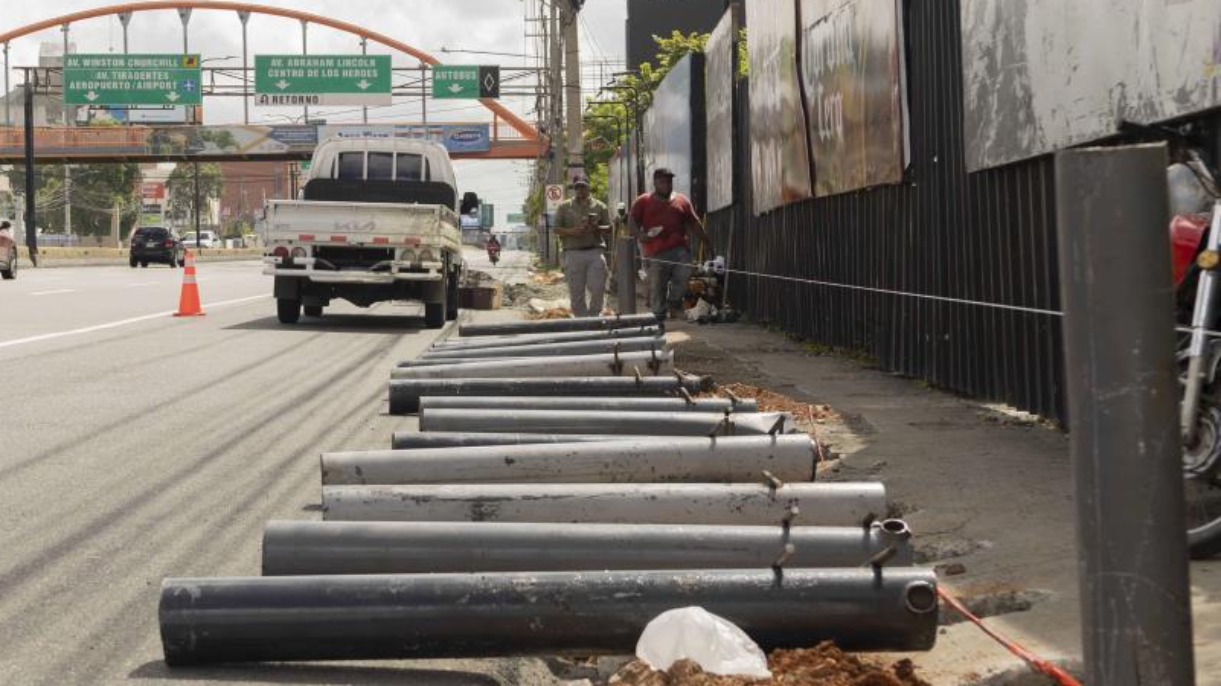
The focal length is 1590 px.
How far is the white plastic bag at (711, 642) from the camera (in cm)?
356.1
